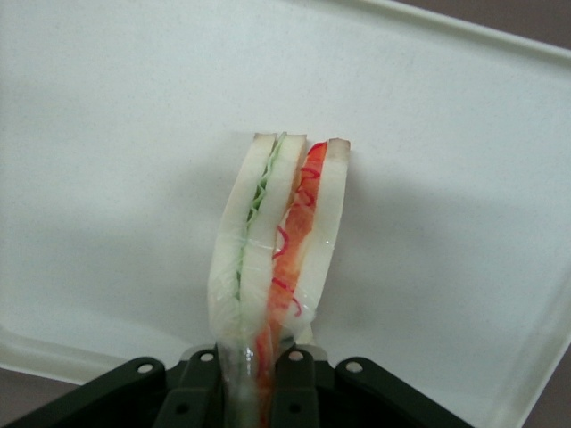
> Can you tell if the sandwich at (276, 250) is more than 300 millimeters away from the camera? Return a boolean.
false
> please estimate depth for the tray at (108, 177)
Answer in a sentence.
Along the camera's viewing axis, the tray at (108, 177) is 204 millimeters out.
> How long would a straight line from the sandwich at (276, 250) to the tray at (108, 177) be? Answer in a sentence.
The distance from the sandwich at (276, 250) to the tray at (108, 177) is 129 millimeters.
> depth from camera for the point at (235, 227)
Answer in a sentence.
Measured from the camera, the point at (235, 227) is 137 millimeters away.
> Does the point at (349, 87) lie farther from the camera than the point at (460, 284)? Return a boolean.
false
> Looking at this photo, what's the depth of the point at (545, 264)? Answer in a sentence.
In this image, the depth of the point at (545, 264) is roughly 210 millimeters.
